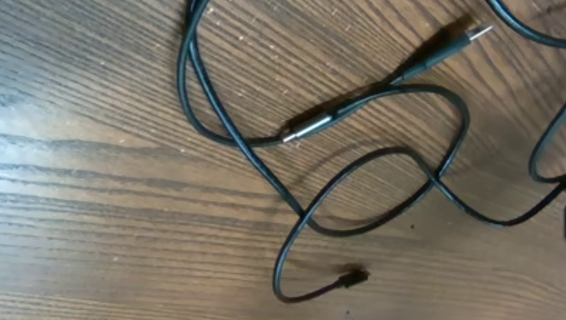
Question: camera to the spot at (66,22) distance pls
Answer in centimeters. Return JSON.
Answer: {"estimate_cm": 17.5}

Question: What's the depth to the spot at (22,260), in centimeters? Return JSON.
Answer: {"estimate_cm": 23.5}

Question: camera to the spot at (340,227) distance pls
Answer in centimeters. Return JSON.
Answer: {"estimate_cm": 34.0}

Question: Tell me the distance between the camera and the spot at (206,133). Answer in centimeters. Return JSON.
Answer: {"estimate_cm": 23.6}

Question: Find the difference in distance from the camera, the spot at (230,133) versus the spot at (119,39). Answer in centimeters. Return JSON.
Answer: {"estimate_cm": 5.1}

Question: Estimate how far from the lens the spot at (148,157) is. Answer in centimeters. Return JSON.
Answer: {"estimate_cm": 23.1}

